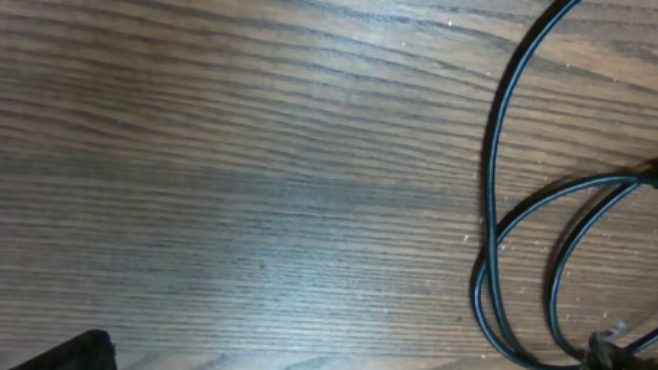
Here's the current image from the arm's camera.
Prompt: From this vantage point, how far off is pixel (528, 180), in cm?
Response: 21.1

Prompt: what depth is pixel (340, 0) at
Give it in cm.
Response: 17.5

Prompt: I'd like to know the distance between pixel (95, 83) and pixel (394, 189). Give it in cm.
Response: 12.2

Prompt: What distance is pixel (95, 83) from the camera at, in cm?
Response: 17.7

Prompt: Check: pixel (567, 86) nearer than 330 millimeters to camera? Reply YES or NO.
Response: YES

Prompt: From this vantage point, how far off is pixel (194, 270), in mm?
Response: 208

